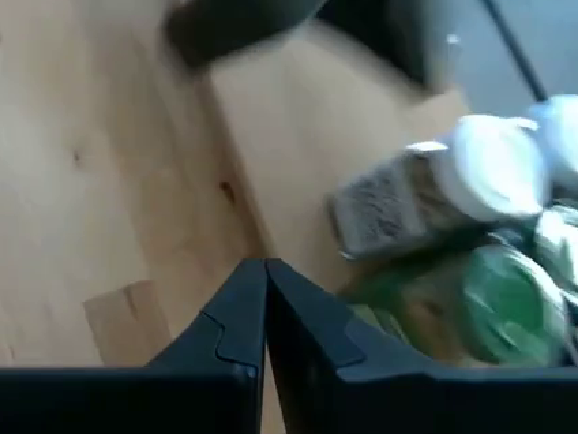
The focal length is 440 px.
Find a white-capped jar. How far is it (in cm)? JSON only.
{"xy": [465, 182], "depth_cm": 17.9}
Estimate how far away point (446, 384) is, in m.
0.04
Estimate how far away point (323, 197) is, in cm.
28.1
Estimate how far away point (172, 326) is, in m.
0.28
